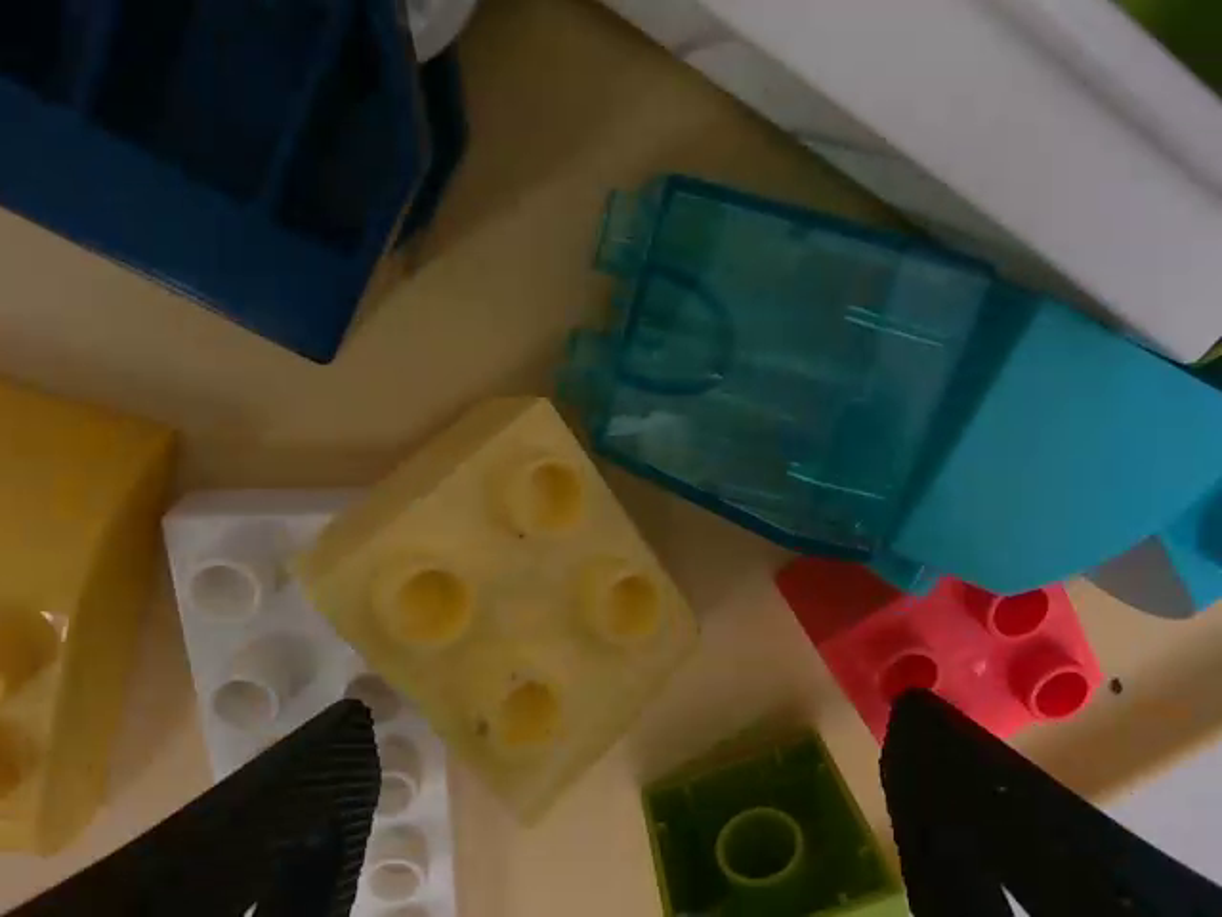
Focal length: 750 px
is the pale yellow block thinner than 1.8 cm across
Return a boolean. False
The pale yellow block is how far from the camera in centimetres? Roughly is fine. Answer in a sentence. The distance between the lens and the pale yellow block is 9 cm.
